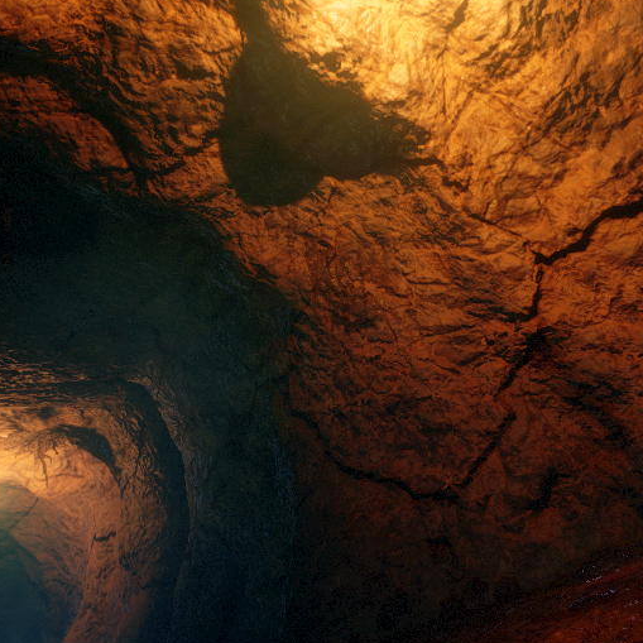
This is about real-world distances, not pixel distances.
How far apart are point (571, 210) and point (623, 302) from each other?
2.91ft

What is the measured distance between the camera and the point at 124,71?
11.6ft

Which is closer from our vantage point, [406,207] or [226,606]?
[406,207]

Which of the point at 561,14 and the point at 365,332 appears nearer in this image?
the point at 561,14

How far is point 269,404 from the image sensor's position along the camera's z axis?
223 inches

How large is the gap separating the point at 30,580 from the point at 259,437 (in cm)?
1015

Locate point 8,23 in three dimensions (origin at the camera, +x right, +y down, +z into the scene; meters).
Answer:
(-2.00, -1.91, 2.70)

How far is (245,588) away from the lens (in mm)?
5443

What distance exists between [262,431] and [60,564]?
862 centimetres

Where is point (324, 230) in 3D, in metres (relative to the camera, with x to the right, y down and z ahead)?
(0.04, -1.08, 4.83)

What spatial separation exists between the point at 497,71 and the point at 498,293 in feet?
6.21

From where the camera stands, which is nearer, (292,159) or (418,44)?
(418,44)

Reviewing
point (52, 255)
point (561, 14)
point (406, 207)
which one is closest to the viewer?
point (561, 14)

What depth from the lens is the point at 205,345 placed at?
22.0ft

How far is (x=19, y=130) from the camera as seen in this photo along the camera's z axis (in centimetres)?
377

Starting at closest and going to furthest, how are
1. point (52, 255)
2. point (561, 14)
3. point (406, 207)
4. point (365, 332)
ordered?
point (561, 14) < point (406, 207) < point (365, 332) < point (52, 255)

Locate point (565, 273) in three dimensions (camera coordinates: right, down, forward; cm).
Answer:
(217, -43, 349)

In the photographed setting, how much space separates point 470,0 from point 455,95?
0.68 m

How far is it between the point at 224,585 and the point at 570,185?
6375 millimetres

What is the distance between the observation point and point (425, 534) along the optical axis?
3.61 metres

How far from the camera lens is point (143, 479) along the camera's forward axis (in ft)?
26.2

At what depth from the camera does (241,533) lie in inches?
232

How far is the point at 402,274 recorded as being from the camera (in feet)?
14.7
